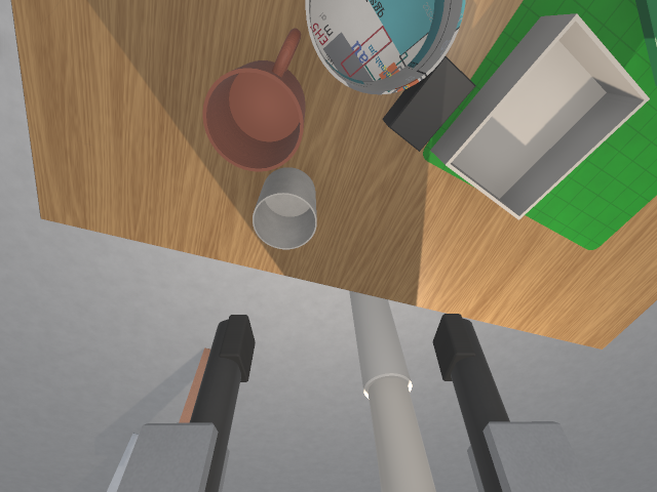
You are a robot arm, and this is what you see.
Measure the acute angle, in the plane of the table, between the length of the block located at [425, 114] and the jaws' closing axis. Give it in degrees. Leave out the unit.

54

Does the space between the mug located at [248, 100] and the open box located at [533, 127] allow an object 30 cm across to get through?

No

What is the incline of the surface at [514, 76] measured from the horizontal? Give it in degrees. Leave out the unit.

89

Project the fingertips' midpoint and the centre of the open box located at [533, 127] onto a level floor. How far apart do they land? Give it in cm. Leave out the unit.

22

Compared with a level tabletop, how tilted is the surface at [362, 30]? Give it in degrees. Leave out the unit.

0

